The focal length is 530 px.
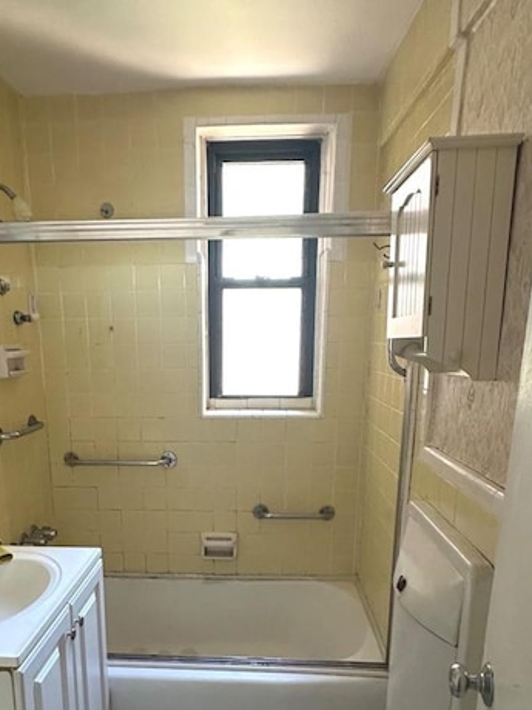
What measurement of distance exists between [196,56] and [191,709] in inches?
94.8

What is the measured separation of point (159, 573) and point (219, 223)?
173 cm

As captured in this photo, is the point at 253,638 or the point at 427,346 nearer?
the point at 427,346

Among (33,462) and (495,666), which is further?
(33,462)

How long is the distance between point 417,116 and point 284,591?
2.04 m

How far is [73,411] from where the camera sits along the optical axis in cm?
253

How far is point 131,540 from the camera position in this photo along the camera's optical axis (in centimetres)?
252

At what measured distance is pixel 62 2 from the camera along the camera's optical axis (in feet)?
6.14

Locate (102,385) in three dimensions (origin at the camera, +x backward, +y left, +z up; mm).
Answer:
(-2530, 808, -163)

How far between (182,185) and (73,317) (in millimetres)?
780

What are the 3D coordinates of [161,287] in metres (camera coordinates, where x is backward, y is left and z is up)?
(-2.54, 0.50, 0.29)

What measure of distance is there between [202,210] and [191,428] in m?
1.01

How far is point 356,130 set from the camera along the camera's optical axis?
101 inches

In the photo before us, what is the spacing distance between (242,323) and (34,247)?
1.04 metres

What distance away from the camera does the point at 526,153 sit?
3.92ft

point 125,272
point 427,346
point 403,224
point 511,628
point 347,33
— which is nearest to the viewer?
point 511,628

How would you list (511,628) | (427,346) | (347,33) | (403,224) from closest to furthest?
(511,628)
(427,346)
(403,224)
(347,33)

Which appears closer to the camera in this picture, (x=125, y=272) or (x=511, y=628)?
(x=511, y=628)

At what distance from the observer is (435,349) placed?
1.20m

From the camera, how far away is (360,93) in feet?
8.43

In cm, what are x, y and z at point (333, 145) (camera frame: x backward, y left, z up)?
(-260, -28, 87)

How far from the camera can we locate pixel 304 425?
2549mm

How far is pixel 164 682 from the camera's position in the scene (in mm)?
1616
